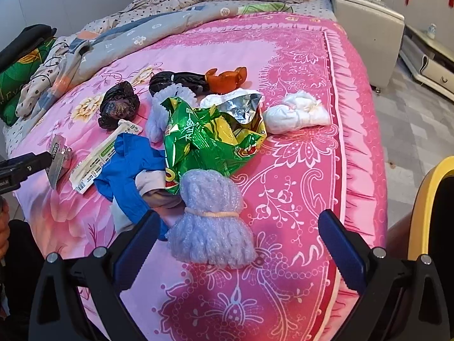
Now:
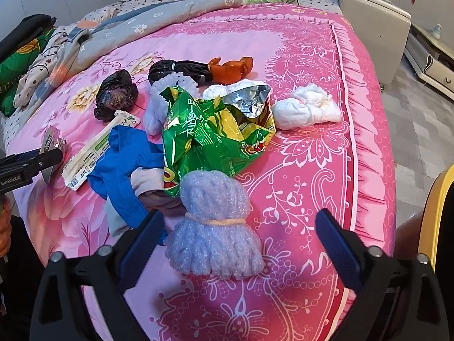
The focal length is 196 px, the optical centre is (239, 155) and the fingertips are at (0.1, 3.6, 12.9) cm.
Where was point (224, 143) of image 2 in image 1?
[218, 147]
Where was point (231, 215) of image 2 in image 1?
[225, 208]
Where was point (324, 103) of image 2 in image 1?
[312, 108]
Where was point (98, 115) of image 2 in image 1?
[103, 124]
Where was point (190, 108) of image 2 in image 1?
[188, 116]
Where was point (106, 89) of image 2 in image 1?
[110, 99]
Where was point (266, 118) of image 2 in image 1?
[257, 124]
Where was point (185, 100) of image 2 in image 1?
[183, 109]
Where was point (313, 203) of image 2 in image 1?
[302, 200]
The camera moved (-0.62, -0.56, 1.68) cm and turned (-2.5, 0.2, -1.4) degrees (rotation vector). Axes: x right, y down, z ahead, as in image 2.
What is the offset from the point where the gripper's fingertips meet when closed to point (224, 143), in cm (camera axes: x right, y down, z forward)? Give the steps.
Match in image 1: (218, 147)
Lens distortion: small
Without the rotation = (218, 147) rotated by (2.5, -0.2, 1.4) degrees = (218, 138)
Shift in x = 218 − 224 = -6 px, too small to triangulate
Depth by eye ≈ 14.2 cm
Right of the camera = (x − centre x) × depth ÷ focal length = (224 − 239) × 14.2 ÷ 196 = -1.1 cm
Down from the camera = (y − centre y) × depth ÷ focal length = (143 − 155) × 14.2 ÷ 196 = -0.9 cm
Offset = (right, down, depth) − fingertips = (-1.1, -0.9, 14.2) − (0.1, 3.6, 12.9) = (-1.2, -4.5, 1.3) cm
If I closed now, would that point be between the fingertips? no
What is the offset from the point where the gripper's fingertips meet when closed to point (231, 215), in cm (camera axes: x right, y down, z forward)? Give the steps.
Match in image 1: (225, 208)
Lens distortion: small
Without the rotation = (225, 208) rotated by (2.5, -0.2, 1.4) degrees = (223, 199)
Shift in y = 199 − 215 = -16 px
Pixels from centre = 199 − 155 = 44 px
Depth = (focal length × move down − pixels from centre × move ahead) ÷ shift = (196 × (-0.56) − 44 × 1.68) ÷ (-16) = (-109.76 − 73.92) ÷ (-16) = -183.68 ÷ (-16) = 11.5 cm
Right of the camera ≈ -0.5 cm
Down from the camera ≈ 3.7 cm
Offset = (right, down, depth) − fingertips = (-0.5, 3.7, 11.5) − (0.1, 3.6, 12.9) = (-0.6, 0.1, -1.4) cm
If I closed now, would that point be between the fingertips? yes
